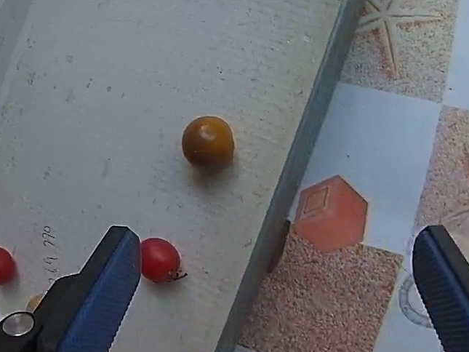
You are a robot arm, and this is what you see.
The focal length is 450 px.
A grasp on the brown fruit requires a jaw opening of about 2 cm.
